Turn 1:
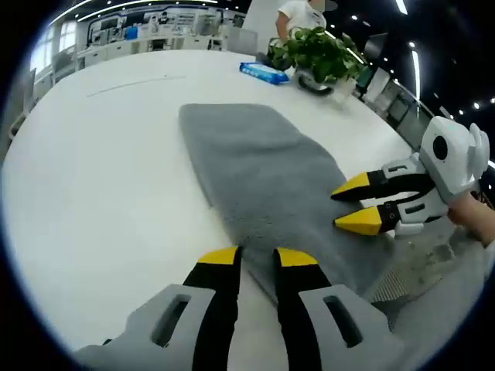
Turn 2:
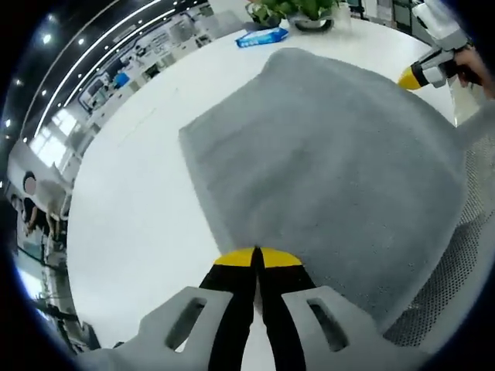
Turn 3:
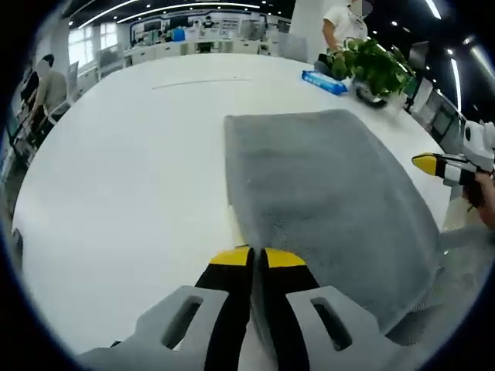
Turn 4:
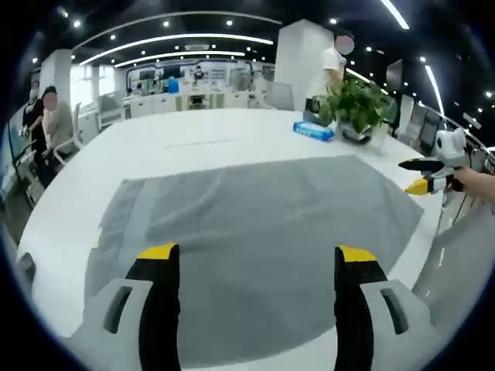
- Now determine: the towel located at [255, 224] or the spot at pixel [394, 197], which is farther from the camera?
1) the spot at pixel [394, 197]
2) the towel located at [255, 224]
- 1
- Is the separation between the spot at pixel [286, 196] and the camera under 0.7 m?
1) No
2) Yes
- 2
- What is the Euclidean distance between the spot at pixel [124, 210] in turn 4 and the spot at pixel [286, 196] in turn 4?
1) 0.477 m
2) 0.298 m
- 2
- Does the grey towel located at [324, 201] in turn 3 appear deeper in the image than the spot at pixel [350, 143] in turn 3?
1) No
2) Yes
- 1
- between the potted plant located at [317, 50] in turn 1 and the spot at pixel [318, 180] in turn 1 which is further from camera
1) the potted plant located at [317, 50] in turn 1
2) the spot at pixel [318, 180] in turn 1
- 1
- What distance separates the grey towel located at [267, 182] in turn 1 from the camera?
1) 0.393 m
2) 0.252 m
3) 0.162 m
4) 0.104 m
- 3
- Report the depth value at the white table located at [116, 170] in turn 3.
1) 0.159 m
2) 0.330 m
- 1
